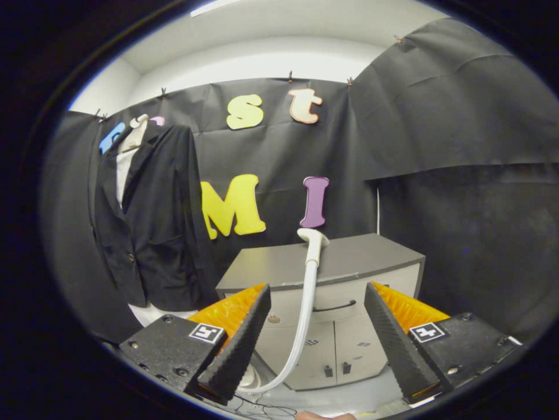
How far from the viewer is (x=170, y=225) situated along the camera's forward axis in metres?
0.44

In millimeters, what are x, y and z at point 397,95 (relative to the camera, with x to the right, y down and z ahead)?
(451, -566, 520)

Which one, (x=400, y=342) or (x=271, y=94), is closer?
(x=400, y=342)

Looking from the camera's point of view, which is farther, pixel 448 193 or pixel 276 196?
pixel 276 196

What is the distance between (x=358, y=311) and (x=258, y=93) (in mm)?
1206

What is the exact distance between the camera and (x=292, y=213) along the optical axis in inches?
36.73

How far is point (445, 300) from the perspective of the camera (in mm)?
435

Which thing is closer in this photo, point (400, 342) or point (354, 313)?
point (400, 342)

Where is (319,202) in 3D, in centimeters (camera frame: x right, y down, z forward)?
(20.3, -4.7, 94.6)

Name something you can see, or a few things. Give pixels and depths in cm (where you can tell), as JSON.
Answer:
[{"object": "cabinet", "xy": [350, 262], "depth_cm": 46.0}, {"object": "steamer", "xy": [314, 241], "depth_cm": 53.7}, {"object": "jacket", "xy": [149, 227]}]

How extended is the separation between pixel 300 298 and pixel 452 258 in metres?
0.57

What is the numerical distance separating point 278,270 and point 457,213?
2.049 ft

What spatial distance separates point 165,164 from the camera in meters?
0.45

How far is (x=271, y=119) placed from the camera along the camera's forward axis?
873mm

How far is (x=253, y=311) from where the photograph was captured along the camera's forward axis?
10.4cm

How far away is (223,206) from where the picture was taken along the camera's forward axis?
2.815 ft

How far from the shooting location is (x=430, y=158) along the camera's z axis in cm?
46.0

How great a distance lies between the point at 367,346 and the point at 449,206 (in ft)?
2.10
